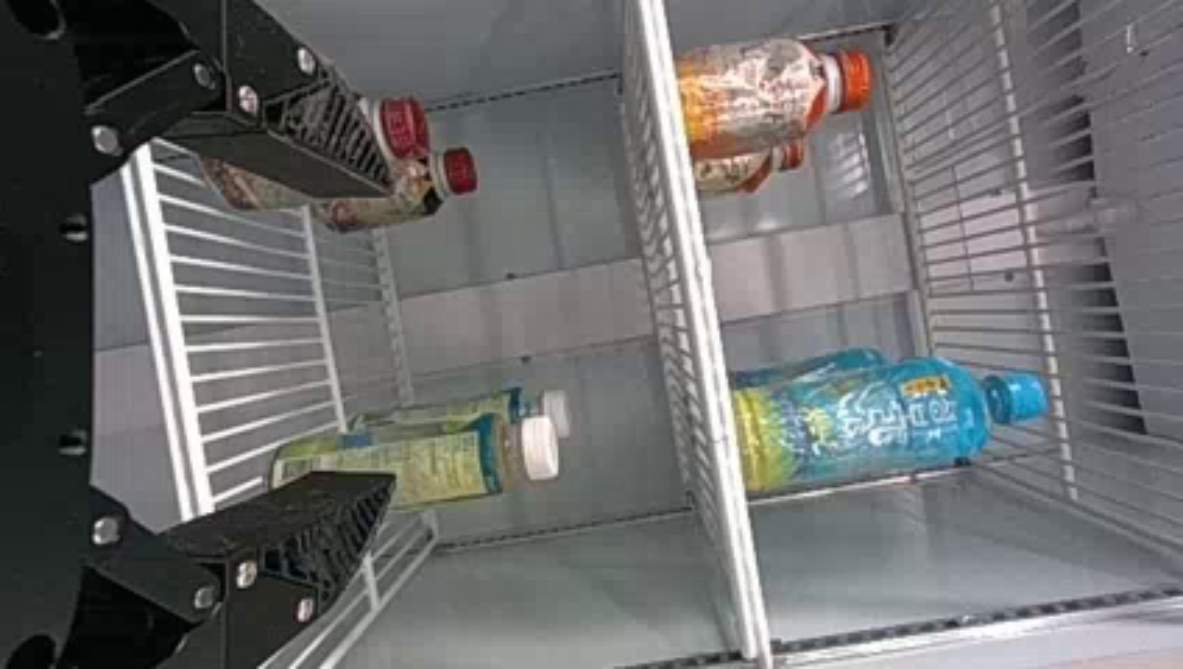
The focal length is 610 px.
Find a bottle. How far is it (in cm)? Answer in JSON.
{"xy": [902, 416], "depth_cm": 36.0}
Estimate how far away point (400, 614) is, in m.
0.501
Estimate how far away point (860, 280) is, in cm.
63.8
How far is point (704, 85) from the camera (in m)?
0.364
